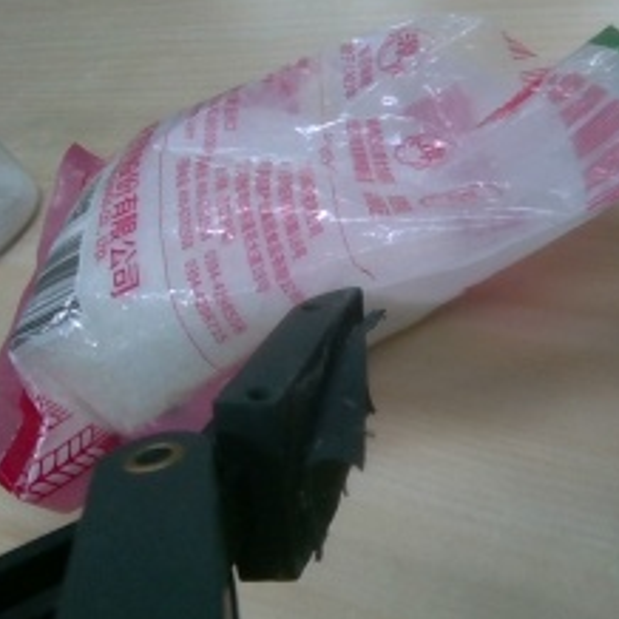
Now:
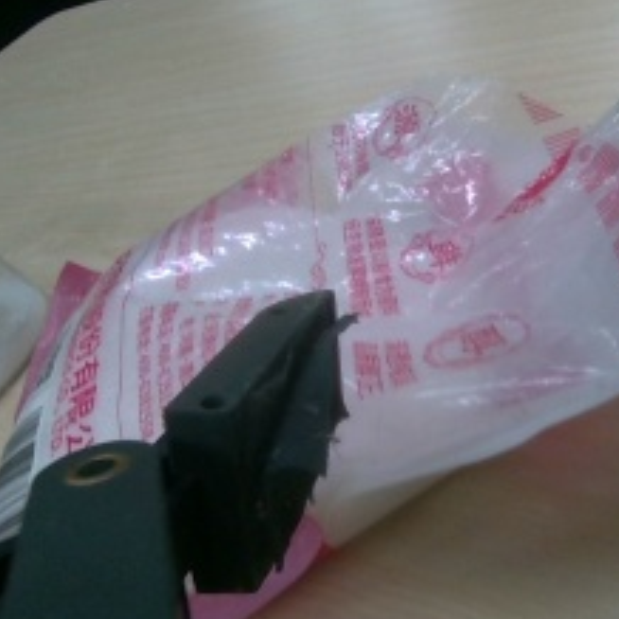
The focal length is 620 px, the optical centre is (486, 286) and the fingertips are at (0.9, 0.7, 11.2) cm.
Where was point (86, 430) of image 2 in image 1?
[130, 244]
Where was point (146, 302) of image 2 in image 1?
[181, 155]
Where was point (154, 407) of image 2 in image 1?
[194, 227]
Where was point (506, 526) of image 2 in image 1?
[475, 360]
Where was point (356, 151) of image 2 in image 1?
[361, 66]
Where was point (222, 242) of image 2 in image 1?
[244, 123]
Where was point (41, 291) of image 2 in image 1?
[32, 176]
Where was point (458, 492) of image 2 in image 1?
[440, 325]
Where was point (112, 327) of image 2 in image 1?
[150, 172]
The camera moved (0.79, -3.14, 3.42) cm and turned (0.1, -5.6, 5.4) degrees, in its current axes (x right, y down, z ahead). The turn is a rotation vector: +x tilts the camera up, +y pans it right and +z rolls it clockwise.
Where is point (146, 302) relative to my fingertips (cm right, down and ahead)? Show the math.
Same point in image 1: (181, 155)
Lens distortion: small
Without the rotation = (181, 155) rotated by (-0.1, 5.6, -5.4) degrees = (243, 187)
Shift in y = 187 - 302 = -115 px
Pixels from centre = 187 - 286 = -99 px
Depth = (focal length * move down - pixels from centre * move ahead) / shift = (620 * (-3.14) - (-99) * 3.42) / (-115) = (-1946.8 - (-338.58)) / (-115) = -1608.22 / (-115) = 14.0 cm
Right of the camera = (x - centre x) * depth / focal length = (146 - 486) * 14.0 / 620 = -7.7 cm
Down from the camera = (y - centre y) * depth / focal length = (302 - 286) * 14.0 / 620 = 0.4 cm
Offset = (right, down, depth) - fingertips = (-7.7, 0.4, 14.0) - (0.9, 0.7, 11.2) = (-8.6, -0.3, 2.8) cm
Between the fingers? no
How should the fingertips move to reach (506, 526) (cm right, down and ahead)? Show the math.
Same point in image 1: (475, 360)
Lens distortion: small
Without the rotation = (475, 360) rotated by (-0.1, 5.6, -5.4) degrees = (543, 359)
Shift in y = 359 - 526 = -167 px
Pixels from centre = 359 - 286 = 73 px
Depth = (focal length * move down - pixels from centre * move ahead) / shift = (620 * (-3.14) - 73 * 3.42) / (-167) = (-1946.8 - 249.66) / (-167) = -2196.46 / (-167) = 13.2 cm
Right of the camera = (x - centre x) * depth / focal length = (506 - 486) * 13.2 / 620 = 0.4 cm
Down from the camera = (y - centre y) * depth / focal length = (526 - 286) * 13.2 / 620 = 5.1 cm
Offset = (right, down, depth) - fingertips = (0.4, 5.1, 13.2) - (0.9, 0.7, 11.2) = (-0.5, 4.4, 2.0) cm
Between the fingers? no
